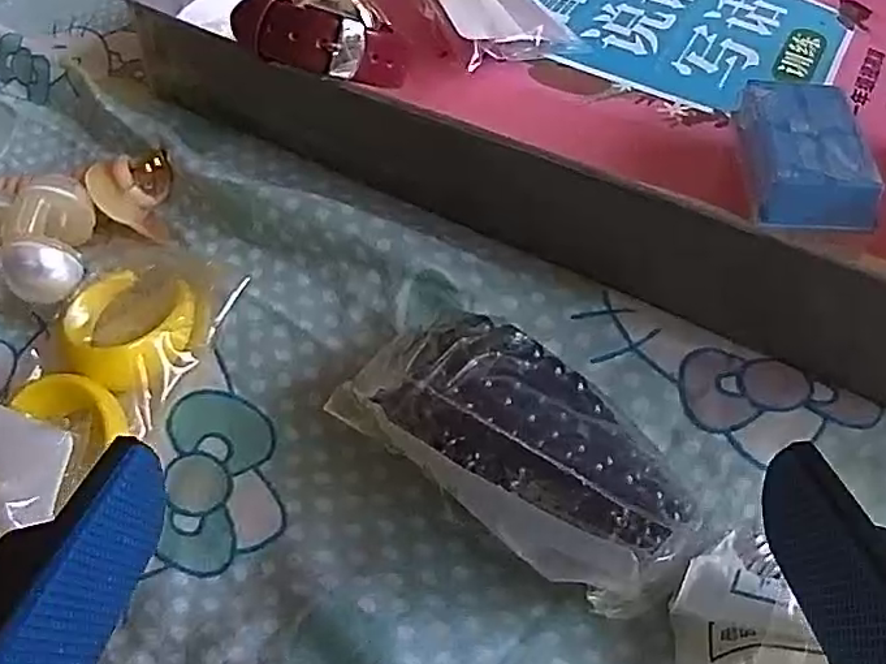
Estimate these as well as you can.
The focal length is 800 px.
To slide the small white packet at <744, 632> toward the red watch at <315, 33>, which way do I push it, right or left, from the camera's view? left
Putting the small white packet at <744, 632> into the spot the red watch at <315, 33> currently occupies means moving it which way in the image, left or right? left
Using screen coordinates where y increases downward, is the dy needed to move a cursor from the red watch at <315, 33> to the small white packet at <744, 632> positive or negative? positive
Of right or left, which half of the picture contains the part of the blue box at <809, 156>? right
